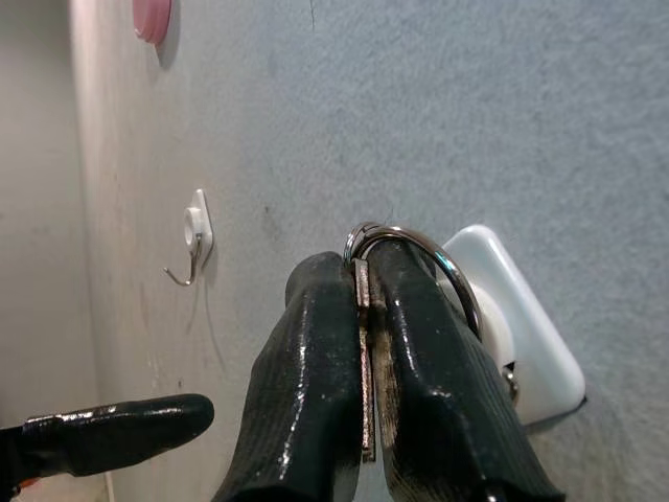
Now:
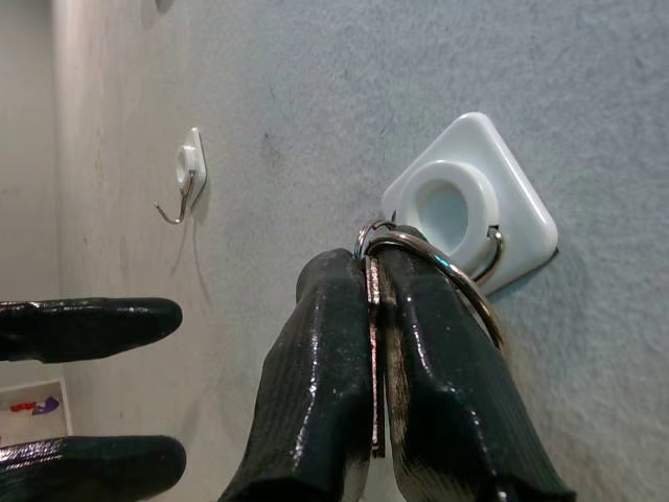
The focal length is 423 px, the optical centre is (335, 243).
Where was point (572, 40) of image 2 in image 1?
[585, 159]
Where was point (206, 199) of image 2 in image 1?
[214, 262]
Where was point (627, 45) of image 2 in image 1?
[651, 176]
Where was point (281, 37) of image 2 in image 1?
[275, 110]
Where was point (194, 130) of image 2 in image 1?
[200, 191]
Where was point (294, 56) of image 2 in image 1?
[288, 132]
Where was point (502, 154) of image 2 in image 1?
[513, 279]
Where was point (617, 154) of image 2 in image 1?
[650, 300]
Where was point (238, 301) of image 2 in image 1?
hidden
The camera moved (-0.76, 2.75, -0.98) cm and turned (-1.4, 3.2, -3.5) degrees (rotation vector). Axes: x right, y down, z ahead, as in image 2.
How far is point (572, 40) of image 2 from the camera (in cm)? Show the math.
Same point in image 1: (585, 159)
Lens distortion: small
Without the rotation = (585, 159) rotated by (1.4, -3.2, 3.5) degrees = (560, 165)
Disparity in y = 165 - 40 = 125 px
Pixels from centre = 165 - 243 = -78 px
Depth = (focal length · move down - pixels from centre · move ahead) / disparity = (423 · 2.75 - (-78) · (-0.98)) / 125 = (1163.25 - 76.44) / 125 = 1086.81 / 125 = 8.7 cm
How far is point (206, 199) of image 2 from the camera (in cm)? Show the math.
Same point in image 1: (214, 262)
Lens distortion: small
Without the rotation = (214, 262) rotated by (1.4, -3.2, 3.5) degrees = (187, 244)
Disparity in y = 244 - 199 = 45 px
Pixels from centre = 244 - 243 = 1 px
Depth = (focal length · move down - pixels from centre · move ahead) / disparity = (423 · 2.75 - 1 · (-0.98)) / 45 = (1163.25 - (-0.98)) / 45 = 1164.23 / 45 = 25.9 cm
